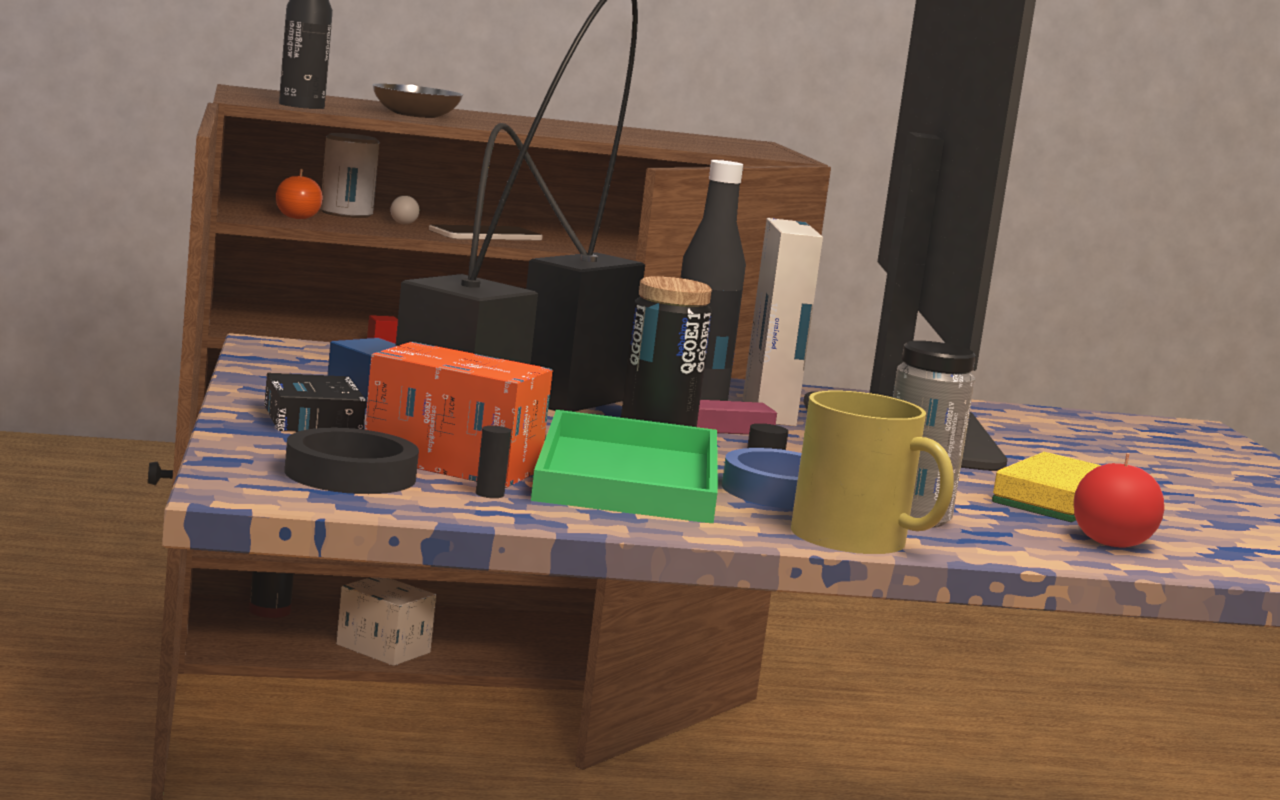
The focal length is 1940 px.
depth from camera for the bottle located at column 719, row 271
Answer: 1.81 m
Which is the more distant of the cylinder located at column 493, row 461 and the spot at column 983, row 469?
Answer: The spot at column 983, row 469
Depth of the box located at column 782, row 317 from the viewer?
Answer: 1.79 m
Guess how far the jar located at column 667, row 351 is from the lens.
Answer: 1.67 m
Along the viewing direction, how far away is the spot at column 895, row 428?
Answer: 1.41 m
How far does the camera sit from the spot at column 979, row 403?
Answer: 2.02 m
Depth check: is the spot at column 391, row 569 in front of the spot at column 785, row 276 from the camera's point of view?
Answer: No
